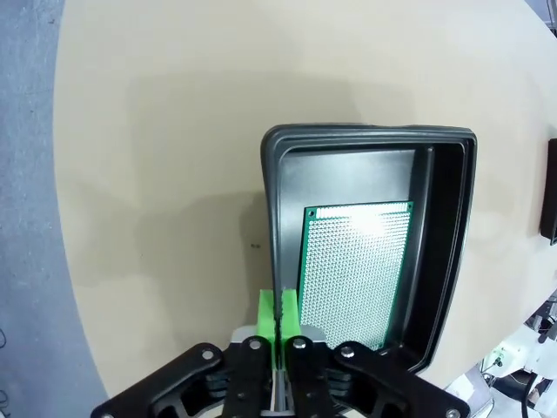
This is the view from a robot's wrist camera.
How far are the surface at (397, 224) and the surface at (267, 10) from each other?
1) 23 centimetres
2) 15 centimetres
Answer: 2)
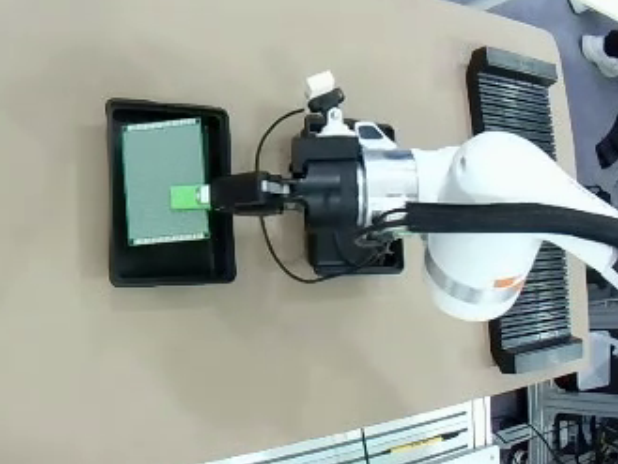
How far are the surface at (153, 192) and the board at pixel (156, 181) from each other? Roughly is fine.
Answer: 1 centimetre
